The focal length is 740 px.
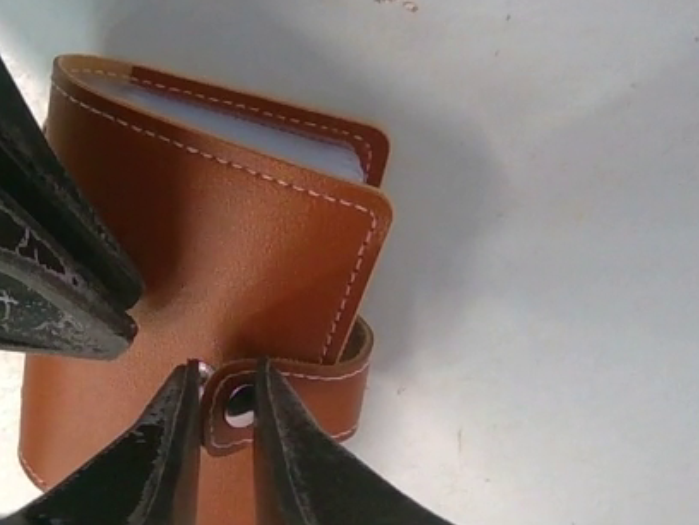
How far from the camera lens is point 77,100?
0.14 meters

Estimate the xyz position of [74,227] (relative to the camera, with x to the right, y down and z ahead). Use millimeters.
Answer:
(-48, -6, 124)

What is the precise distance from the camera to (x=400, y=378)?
180mm

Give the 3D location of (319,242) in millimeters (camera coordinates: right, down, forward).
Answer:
(-6, -4, 139)

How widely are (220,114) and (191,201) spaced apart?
0.080ft

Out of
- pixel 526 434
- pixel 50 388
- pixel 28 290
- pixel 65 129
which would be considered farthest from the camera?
pixel 526 434

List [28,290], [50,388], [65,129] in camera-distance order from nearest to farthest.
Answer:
1. [28,290]
2. [65,129]
3. [50,388]

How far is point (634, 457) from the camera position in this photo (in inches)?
7.11

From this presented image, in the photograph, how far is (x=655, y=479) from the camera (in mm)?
182

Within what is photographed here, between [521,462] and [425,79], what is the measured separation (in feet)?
0.31

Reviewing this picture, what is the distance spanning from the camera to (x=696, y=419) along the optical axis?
175 millimetres

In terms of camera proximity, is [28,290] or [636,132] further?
[636,132]

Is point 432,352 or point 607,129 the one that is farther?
point 432,352

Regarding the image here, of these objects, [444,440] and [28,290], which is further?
[444,440]

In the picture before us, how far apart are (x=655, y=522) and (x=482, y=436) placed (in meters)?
0.05

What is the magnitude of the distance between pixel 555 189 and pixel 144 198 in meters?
0.08

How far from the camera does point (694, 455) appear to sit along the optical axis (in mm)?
179

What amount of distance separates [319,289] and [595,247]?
0.06m

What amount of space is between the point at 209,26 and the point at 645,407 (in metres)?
0.13

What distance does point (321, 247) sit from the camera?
0.14 meters

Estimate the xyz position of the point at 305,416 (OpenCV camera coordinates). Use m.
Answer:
(-0.007, 0.024, 0.113)

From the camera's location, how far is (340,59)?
15.3cm

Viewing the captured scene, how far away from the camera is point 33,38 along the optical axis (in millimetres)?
158
